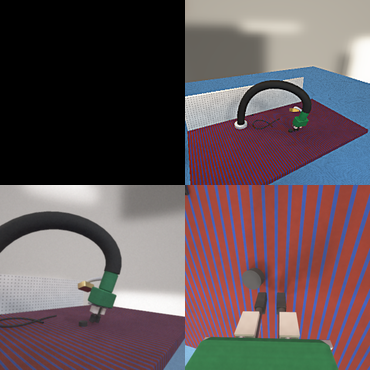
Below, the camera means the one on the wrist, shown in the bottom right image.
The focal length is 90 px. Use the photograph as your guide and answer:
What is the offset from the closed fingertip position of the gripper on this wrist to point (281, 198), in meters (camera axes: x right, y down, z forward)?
(0.012, -0.109, -0.031)

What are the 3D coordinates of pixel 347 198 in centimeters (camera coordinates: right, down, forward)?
(6.5, -7.3, 8.2)

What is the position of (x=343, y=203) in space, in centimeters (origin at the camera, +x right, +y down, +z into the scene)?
(6.2, -7.0, 8.4)

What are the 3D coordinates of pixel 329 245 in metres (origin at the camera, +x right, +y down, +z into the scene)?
(0.058, -0.036, 0.098)

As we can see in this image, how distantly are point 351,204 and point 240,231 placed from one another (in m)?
0.121

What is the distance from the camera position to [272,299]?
14.1cm

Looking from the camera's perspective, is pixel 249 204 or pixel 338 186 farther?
pixel 249 204

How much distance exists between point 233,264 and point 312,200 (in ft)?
0.410

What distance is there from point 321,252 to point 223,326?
23.8cm

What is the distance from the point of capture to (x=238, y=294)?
0.503 feet

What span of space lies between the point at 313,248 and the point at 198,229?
0.160m

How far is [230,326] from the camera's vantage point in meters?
0.190

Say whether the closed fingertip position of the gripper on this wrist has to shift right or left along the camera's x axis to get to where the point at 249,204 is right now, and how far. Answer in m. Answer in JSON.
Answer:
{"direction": "left", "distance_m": 0.024}

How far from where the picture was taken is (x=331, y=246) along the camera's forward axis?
98 mm

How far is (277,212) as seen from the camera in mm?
98

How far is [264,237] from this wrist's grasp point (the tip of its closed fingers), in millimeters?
78

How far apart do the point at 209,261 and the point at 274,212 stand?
0.403ft

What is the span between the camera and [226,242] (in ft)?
0.408

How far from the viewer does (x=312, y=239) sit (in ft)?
0.327

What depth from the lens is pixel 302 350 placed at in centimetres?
5.4

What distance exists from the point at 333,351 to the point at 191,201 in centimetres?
30.7

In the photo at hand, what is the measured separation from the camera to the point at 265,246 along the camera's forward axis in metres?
0.114
